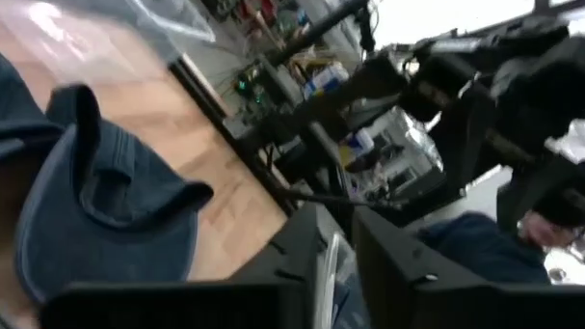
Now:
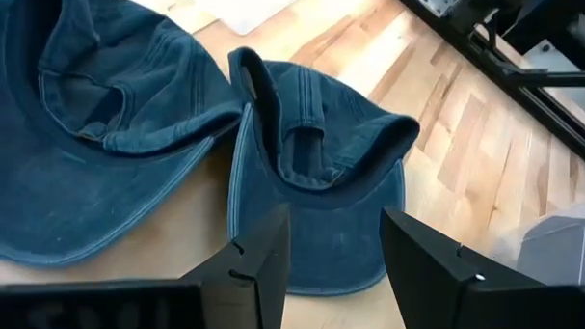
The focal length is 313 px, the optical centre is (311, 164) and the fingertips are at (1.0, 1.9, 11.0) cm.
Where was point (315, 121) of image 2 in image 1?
[126, 169]
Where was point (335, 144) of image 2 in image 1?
[138, 195]
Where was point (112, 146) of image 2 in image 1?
out of view
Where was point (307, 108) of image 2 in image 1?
[121, 156]
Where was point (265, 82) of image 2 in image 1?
[94, 117]
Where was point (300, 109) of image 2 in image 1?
[114, 155]
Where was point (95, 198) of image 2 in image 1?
out of view
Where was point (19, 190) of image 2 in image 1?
out of view
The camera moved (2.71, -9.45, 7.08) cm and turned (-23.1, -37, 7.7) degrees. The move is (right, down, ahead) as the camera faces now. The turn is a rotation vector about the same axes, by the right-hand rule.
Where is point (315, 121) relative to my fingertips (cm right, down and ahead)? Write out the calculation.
Same point in image 1: (126, 169)
Lens distortion: small
With the camera's turn undone = (126, 169) rotated by (23.1, 37, -7.7) degrees = (338, 51)
Disparity in y = 51 − 121 = -70 px
Pixels from centre = 51 − 164 = -113 px
Depth = (focal length × move down − pixels from centre × move ahead) / disparity = (313 × (-9.45) − (-113) × 7.08) / (-70) = (-2957.85 − (-800.04)) / (-70) = -2157.81 / (-70) = 30.8 cm
Right of the camera = (x − centre x) × depth / focal length = (315 − 311) × 30.8 / 313 = 0.4 cm
Down from the camera = (y − centre y) × depth / focal length = (121 − 164) × 30.8 / 313 = -4.2 cm
From the fingertips = (right, down, depth) − fingertips = (0.4, -4.2, 30.8) − (1.0, 1.9, 11.0) = (-0.6, -6.1, 19.8) cm
Would closing now pinch that exact spot? no
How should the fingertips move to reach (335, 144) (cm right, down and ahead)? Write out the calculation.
Same point in image 1: (138, 195)
Lens distortion: small
With the camera's turn undone = (138, 195) rotated by (23.1, 37, -7.7) degrees = (352, 73)
Disparity in y = 73 − 144 = -71 px
Pixels from centre = 73 − 164 = -91 px
Depth = (focal length × move down − pixels from centre × move ahead) / disparity = (313 × (-9.45) − (-91) × 7.08) / (-71) = (-2957.85 − (-644.28)) / (-71) = -2313.57 / (-71) = 32.6 cm
Right of the camera = (x − centre x) × depth / focal length = (335 − 311) × 32.6 / 313 = 2.5 cm
Down from the camera = (y − centre y) × depth / focal length = (144 − 164) × 32.6 / 313 = -2.1 cm
From the fingertips = (right, down, depth) − fingertips = (2.5, -2.1, 32.6) − (1.0, 1.9, 11.0) = (1.5, -4.0, 21.6) cm
Would closing now pinch that exact spot? no
